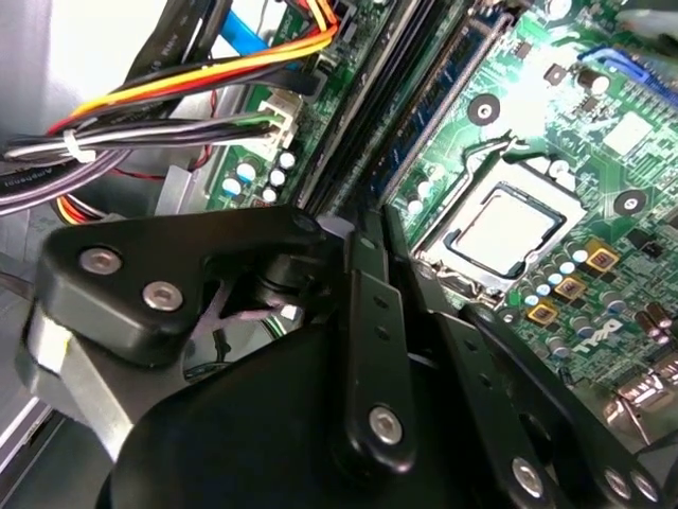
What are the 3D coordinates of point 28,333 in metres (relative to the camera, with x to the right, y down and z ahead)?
(-0.057, 0.015, 0.077)

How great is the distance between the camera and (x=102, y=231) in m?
0.077

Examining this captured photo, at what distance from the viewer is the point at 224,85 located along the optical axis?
0.114 m

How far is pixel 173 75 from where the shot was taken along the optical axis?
110 millimetres

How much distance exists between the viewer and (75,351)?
0.069 m

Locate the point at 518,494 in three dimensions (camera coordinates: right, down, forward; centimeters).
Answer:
(2.6, 3.5, 6.0)

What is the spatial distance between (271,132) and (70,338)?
95 millimetres

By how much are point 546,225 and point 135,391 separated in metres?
0.166

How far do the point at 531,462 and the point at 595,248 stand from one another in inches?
5.54

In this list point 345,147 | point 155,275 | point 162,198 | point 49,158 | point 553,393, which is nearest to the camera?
point 155,275

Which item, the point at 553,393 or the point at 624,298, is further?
the point at 624,298

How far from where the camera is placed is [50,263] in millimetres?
67

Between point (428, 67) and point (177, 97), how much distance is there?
8.5 cm

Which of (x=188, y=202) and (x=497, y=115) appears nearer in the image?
(x=497, y=115)

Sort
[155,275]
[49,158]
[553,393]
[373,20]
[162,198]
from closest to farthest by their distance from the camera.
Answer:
[155,275]
[553,393]
[49,158]
[373,20]
[162,198]

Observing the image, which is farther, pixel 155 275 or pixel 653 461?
pixel 653 461

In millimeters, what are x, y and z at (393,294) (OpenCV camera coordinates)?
(13, 10, 100)

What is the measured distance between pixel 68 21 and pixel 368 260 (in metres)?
0.164

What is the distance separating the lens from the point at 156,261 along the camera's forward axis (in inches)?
3.05

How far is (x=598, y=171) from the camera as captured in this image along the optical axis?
0.166 meters

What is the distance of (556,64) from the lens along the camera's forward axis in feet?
0.475

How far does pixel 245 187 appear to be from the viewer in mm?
182

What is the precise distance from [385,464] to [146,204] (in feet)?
0.623
